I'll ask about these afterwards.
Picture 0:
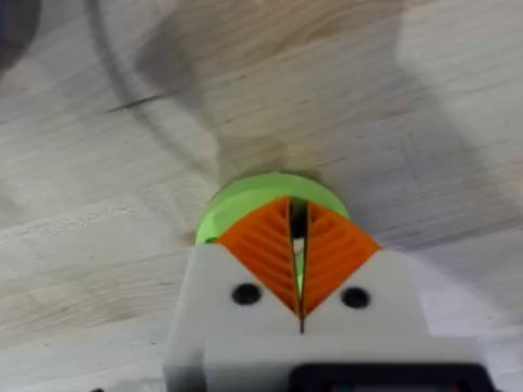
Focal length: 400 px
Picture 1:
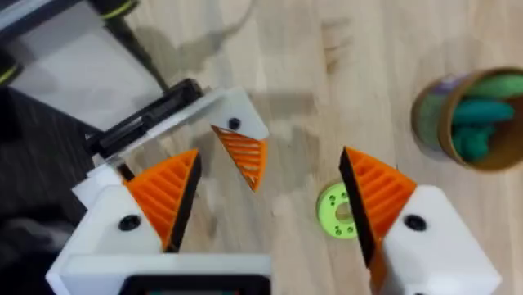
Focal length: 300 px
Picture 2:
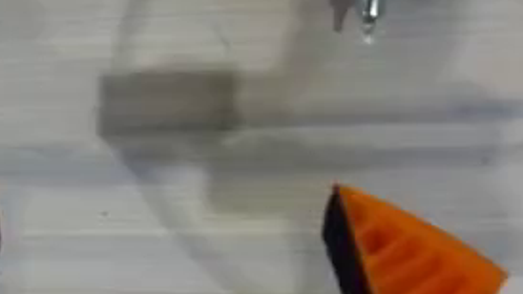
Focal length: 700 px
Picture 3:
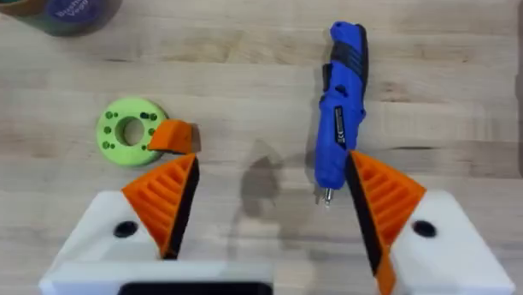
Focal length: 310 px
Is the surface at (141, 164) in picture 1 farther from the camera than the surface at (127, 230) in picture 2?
Yep
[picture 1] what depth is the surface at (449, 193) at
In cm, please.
49.3
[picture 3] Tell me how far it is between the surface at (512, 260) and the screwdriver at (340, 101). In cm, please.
28.1
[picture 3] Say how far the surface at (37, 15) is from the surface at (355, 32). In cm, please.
36.6
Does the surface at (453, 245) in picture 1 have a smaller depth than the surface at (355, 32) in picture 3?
Yep
